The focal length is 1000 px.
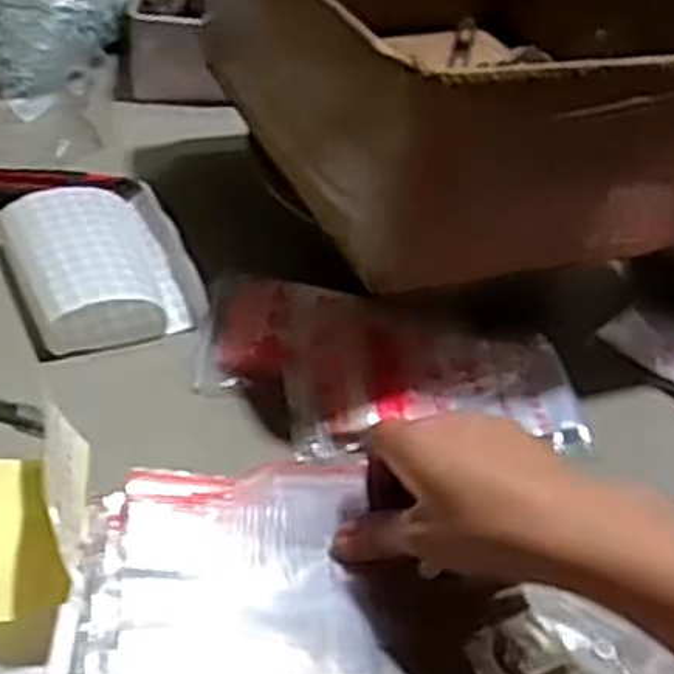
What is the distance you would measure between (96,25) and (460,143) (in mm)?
451

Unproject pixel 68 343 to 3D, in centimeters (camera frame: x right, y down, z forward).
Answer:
(-15.9, 0.4, 58.3)

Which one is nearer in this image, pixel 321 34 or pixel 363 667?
pixel 363 667

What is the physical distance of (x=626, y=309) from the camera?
0.685 metres

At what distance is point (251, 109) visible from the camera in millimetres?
636

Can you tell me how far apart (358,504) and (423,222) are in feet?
0.476

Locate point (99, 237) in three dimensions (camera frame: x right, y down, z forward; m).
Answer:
(-0.146, -0.061, 0.615)

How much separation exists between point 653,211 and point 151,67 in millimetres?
423

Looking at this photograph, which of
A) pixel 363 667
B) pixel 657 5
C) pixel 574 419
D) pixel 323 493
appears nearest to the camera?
pixel 363 667

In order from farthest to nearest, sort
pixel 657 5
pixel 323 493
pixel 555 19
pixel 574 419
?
pixel 555 19, pixel 657 5, pixel 574 419, pixel 323 493

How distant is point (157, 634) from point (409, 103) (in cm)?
26.6

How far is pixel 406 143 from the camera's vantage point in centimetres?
49.0

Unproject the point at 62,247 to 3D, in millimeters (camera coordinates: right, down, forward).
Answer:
(-166, -54, 600)

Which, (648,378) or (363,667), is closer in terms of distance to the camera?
(363,667)

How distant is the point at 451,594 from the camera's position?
0.487 meters

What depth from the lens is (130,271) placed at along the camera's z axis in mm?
598

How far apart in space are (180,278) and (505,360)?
0.665 ft

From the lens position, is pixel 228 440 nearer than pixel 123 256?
Yes

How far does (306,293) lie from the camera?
0.633 metres

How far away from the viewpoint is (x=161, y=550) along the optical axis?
458 millimetres

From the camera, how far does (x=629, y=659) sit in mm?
466

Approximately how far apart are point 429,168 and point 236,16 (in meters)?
0.218

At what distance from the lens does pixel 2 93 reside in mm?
797
